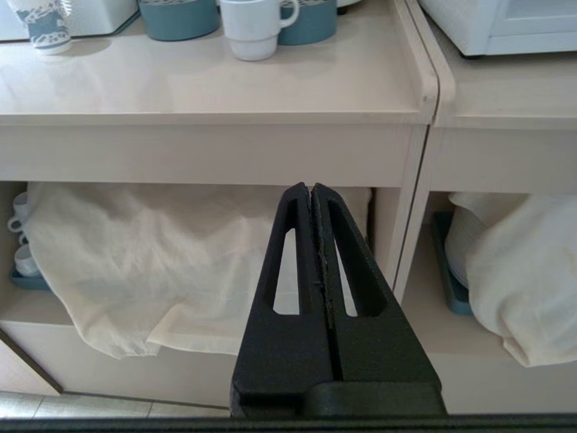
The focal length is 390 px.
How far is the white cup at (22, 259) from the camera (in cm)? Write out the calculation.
Physical size ≈ 6.7 cm
Opposite edges: (18, 249), (31, 276)
Apparent size = sqrt((31 - 18)^2 + (276 - 249)^2) = 30 px
Depth = focal length * physical size / apparent size = 390 * 6.7 / 30 = 87.1 cm
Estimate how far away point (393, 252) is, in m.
0.550
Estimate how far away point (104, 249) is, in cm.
78.1
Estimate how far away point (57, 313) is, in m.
0.838
